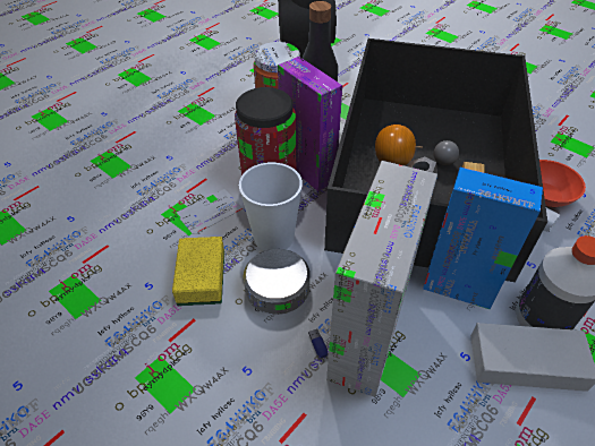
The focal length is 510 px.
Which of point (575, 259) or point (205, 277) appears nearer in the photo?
point (575, 259)

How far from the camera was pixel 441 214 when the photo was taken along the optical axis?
611 millimetres

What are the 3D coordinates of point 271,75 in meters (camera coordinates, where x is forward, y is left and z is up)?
(0.793, 0.040, 0.229)

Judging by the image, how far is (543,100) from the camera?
3.130 ft

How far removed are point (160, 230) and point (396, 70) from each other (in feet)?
1.61

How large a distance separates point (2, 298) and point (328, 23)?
56.9 centimetres

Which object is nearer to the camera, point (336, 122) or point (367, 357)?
point (367, 357)

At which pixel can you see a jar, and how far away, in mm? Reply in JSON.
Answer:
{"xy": [265, 128], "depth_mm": 674}

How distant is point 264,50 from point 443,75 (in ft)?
1.04

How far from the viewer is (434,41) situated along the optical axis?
1104 mm

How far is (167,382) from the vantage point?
0.58 metres

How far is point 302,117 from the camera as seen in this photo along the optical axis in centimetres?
72.5

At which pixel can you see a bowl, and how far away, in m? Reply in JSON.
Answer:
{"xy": [560, 183], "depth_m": 0.786}

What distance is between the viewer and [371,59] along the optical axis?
89.3cm

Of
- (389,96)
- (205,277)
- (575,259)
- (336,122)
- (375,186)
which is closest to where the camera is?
(375,186)

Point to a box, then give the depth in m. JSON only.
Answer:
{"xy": [482, 236], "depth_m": 0.559}

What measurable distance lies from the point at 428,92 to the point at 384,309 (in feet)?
1.94

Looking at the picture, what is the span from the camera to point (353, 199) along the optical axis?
0.63 metres

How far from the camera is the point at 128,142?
2.871 ft

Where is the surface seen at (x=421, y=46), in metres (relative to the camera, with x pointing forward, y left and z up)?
(0.856, -0.208, 0.296)
